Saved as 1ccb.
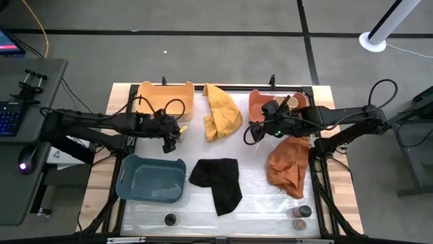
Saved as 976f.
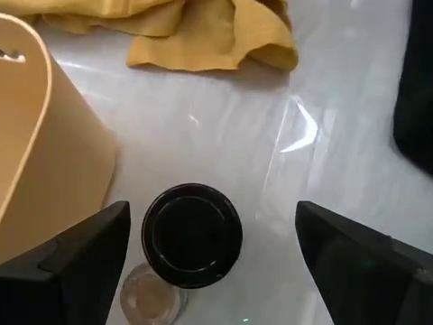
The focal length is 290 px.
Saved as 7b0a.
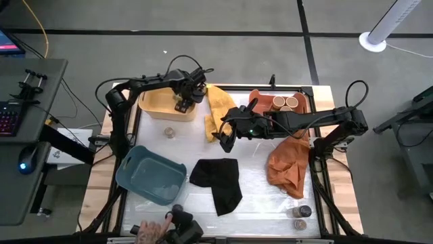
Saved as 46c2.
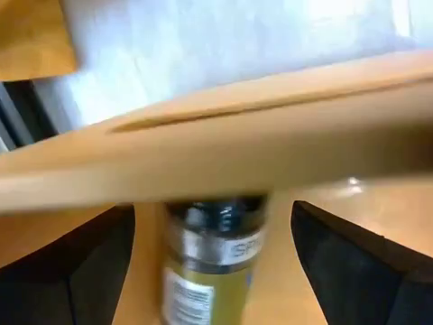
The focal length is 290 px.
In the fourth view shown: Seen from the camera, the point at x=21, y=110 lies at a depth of 14.0 centimeters.
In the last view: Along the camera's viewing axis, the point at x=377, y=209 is 14.5 centimeters out.
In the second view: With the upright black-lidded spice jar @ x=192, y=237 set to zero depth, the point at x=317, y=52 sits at 13.0 centimeters.
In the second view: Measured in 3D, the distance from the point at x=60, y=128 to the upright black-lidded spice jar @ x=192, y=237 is 9.0 centimeters.
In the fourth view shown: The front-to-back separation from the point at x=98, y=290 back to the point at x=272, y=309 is 11.1 centimeters.
